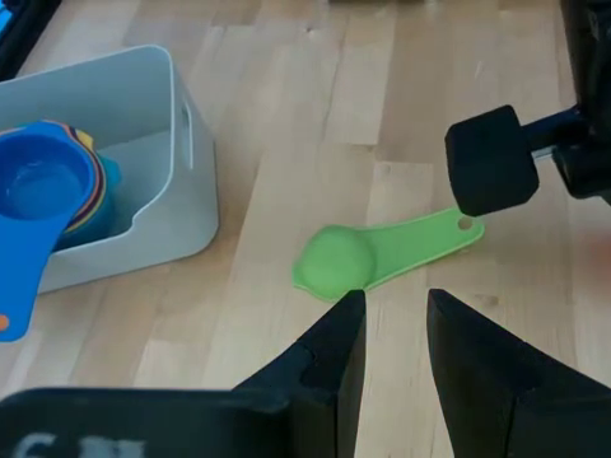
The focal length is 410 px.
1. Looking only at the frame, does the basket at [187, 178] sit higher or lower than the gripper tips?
Higher.
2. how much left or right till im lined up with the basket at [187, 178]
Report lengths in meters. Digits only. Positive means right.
-0.119
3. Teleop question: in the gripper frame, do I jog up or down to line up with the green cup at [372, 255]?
down
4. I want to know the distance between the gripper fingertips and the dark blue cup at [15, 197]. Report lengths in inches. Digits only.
11.5
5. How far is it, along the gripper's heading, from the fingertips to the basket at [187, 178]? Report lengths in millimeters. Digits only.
163
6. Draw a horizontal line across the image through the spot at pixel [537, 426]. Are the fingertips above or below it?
Above.
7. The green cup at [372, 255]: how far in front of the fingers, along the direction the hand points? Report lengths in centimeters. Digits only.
16.4
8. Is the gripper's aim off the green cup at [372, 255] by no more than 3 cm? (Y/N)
N.
